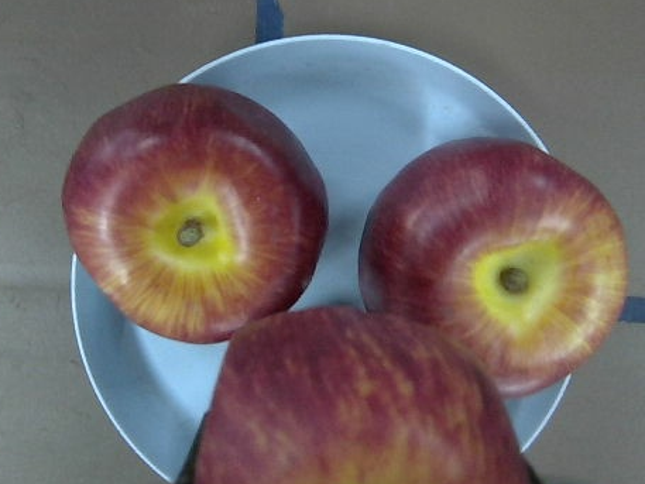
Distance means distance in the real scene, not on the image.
The distance from the point at (620, 153) to the point at (254, 336) is 6.7 inches.
Between the point at (7, 122) and the point at (559, 306), the nearer to the camera turns out to be the point at (559, 306).
Between the point at (31, 0) and the point at (254, 336), the one more in the foreground is the point at (254, 336).
